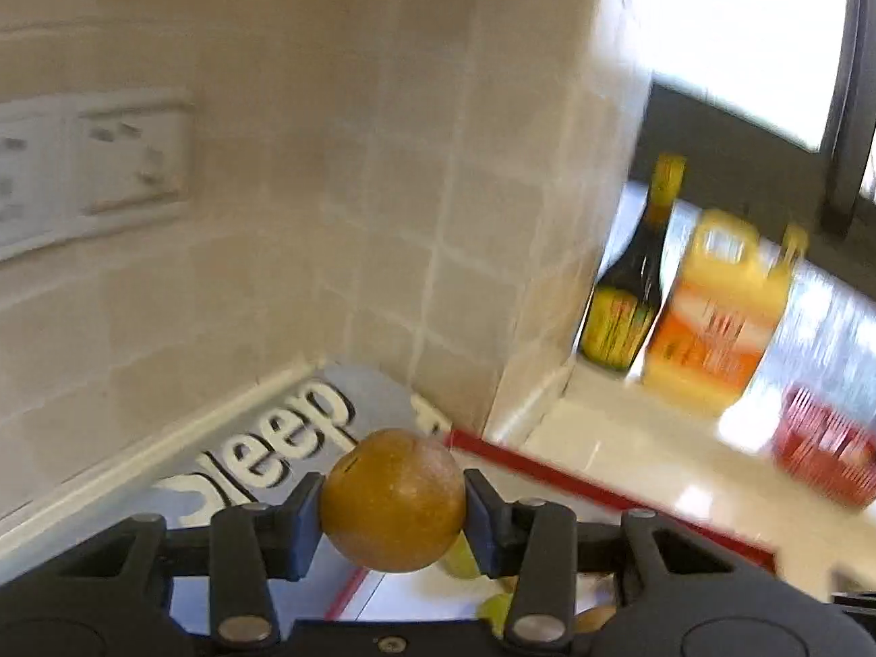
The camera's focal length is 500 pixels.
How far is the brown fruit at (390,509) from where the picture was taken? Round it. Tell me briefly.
It's about 13 centimetres away.
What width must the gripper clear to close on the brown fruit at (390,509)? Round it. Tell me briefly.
4 centimetres wide.
